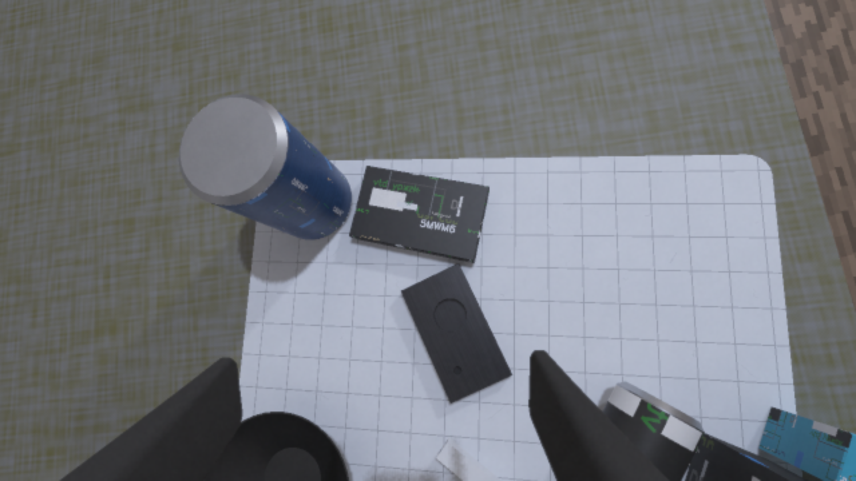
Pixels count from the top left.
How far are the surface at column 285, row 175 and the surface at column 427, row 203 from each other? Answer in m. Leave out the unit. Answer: 0.118
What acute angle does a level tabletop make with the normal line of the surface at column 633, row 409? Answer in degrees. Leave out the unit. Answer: 44
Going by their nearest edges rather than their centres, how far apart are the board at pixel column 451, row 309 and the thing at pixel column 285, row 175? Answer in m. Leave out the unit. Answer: 0.073
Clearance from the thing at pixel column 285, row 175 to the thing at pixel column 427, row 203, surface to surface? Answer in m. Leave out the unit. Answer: 0.007
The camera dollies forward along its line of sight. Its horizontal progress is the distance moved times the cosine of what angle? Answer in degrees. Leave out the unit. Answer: 77
